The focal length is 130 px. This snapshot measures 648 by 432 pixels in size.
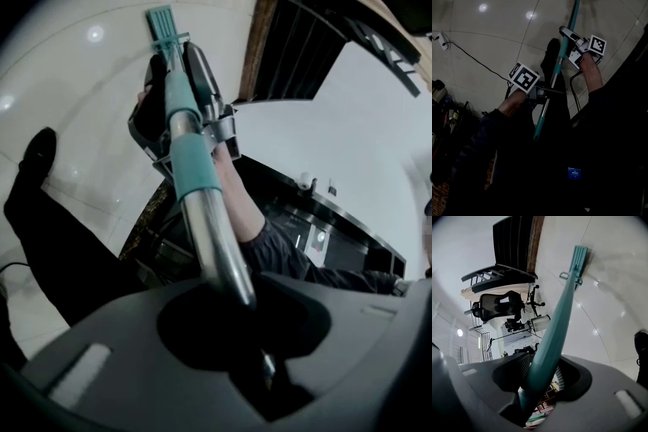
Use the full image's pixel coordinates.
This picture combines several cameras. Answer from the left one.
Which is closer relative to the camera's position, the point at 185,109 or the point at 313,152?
the point at 185,109

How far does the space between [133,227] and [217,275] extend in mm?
874

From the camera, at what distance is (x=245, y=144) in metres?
0.947

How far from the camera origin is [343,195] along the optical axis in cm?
79.2

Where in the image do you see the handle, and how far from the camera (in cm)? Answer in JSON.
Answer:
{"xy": [212, 236], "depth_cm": 8.2}

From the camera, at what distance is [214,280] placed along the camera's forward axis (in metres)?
0.077

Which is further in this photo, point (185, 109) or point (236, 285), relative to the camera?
point (185, 109)

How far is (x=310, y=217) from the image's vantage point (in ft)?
3.107

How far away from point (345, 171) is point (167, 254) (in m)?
1.789

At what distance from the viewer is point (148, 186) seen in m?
0.750

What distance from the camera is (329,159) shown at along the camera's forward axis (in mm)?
869

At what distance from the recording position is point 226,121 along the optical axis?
0.140 meters

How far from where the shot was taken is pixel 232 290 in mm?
74

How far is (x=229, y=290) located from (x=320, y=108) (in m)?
2.223

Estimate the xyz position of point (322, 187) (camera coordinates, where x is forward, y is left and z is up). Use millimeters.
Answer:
(821, -877, 242)

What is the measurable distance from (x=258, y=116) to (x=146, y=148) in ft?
4.454

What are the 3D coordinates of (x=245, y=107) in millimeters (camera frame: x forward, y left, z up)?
(1069, -272, 1144)

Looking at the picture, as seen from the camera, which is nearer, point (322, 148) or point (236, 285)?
point (236, 285)
